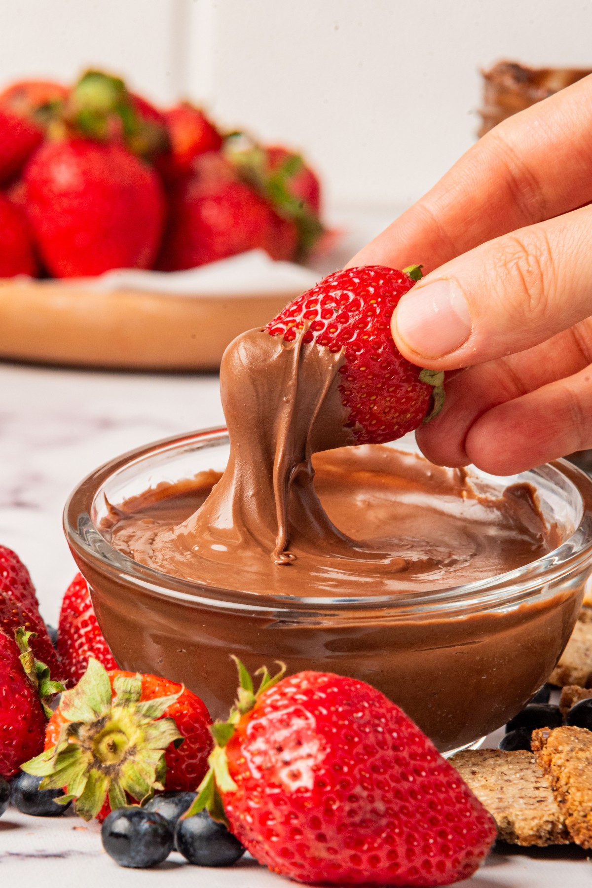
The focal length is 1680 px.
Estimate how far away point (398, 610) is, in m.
0.324
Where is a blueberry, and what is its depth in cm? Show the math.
Pixel: (136, 837)
Edges: (101, 827), (172, 847)
Span in pixels = √((172 − 101)² + (847 − 827)²) = 74 px
True span ≈ 1.4 cm
Depth = focal length × true span ÷ span in pixels = 1680 × 1.4 ÷ 74 = 31.8 cm
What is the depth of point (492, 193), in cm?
44.9
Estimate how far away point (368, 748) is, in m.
0.295
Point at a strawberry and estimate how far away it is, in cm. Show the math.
Pixel: (123, 741)
Edges: (23, 765), (209, 719)
Span in pixels = √((209 − 23)² + (765 − 719)²) = 192 px
True span ≈ 3.6 cm
Depth = focal length × true span ÷ span in pixels = 1680 × 3.6 ÷ 192 = 31.5 cm
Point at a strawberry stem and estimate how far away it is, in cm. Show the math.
Pixel: (222, 741)
Edges: (197, 813), (263, 666)
Span in pixels = √((263 − 197)² + (813 − 666)²) = 161 px
True span ≈ 2.9 cm
Depth = focal length × true span ÷ span in pixels = 1680 × 2.9 ÷ 161 = 30.3 cm
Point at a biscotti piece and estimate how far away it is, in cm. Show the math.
Pixel: (514, 795)
Edges: (468, 750), (562, 843)
Span in pixels = √((562 − 468)² + (843 − 750)²) = 132 px
True span ≈ 2.6 cm
Depth = focal length × true span ÷ span in pixels = 1680 × 2.6 ÷ 132 = 33.1 cm
